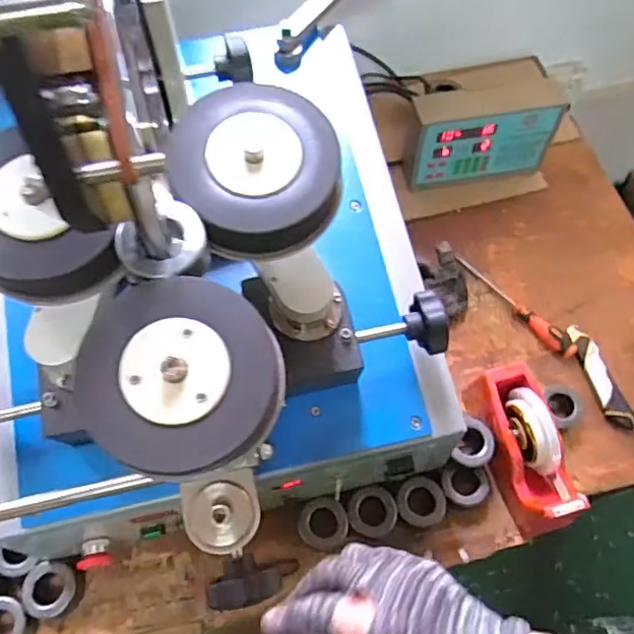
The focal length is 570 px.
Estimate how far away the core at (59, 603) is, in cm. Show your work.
Endpoints: (46, 561), (46, 619)
True span ≈ 7.0 cm
Span in the image = 619 - 561 = 58 px
Depth = focal length · true span / span in the image = 570 · 7.0 / 58 = 68.8 cm
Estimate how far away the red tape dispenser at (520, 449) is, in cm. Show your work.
Endpoints: (490, 368), (558, 528)
True span ≈ 21.9 cm
Span in the image = √((558 - 490)² + (528 - 368)²) = 174 px
Depth = focal length · true span / span in the image = 570 · 21.9 / 174 = 71.7 cm
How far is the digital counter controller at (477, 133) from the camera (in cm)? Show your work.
Endpoints: (407, 144), (560, 121)
True span ≈ 24.9 cm
Span in the image = √((560 - 407)² + (144 - 121)²) = 155 px
Depth = focal length · true span / span in the image = 570 · 24.9 / 155 = 91.6 cm
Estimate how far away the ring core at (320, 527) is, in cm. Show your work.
Endpoints: (323, 496), (323, 551)
True span ≈ 6.7 cm
Span in the image = 551 - 496 = 55 px
Depth = focal length · true span / span in the image = 570 · 6.7 / 55 = 69.4 cm
